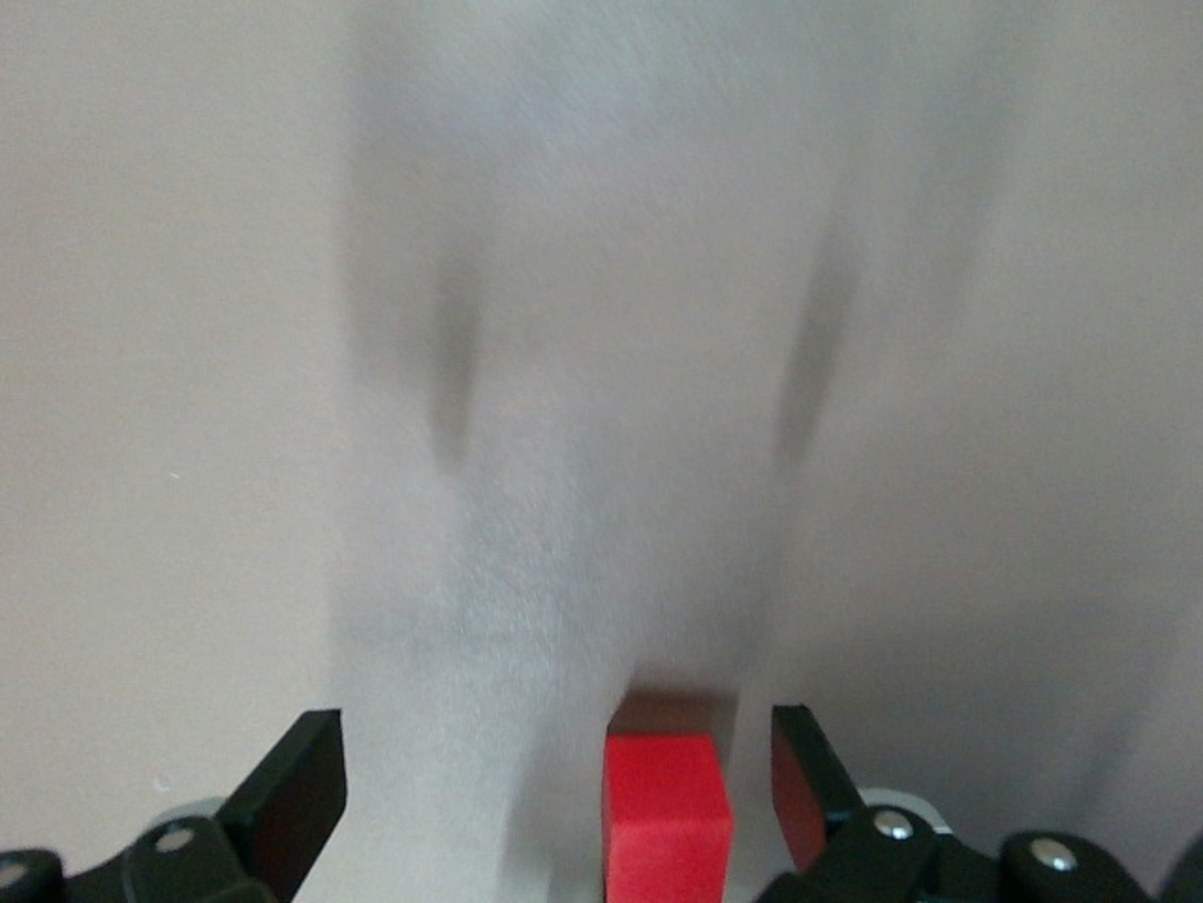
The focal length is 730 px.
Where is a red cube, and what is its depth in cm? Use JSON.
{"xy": [664, 813], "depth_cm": 19.6}
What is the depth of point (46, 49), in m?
0.166
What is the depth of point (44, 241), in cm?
18.1
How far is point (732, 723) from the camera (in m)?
0.231
